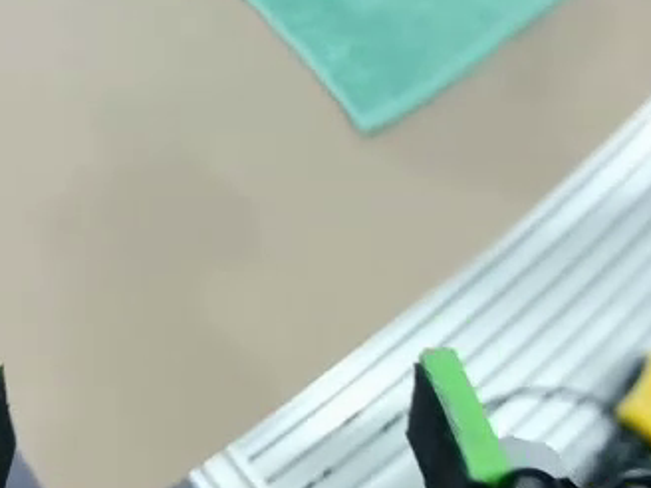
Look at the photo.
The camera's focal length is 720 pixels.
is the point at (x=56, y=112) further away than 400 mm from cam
Yep.
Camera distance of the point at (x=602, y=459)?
711 mm.
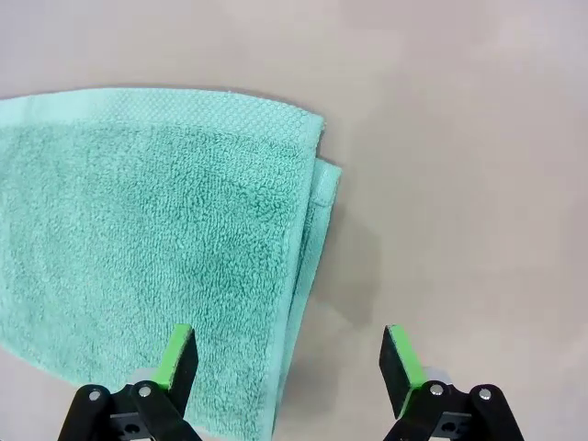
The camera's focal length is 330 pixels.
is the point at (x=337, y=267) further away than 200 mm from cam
Nope.
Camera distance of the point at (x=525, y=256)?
147 mm.
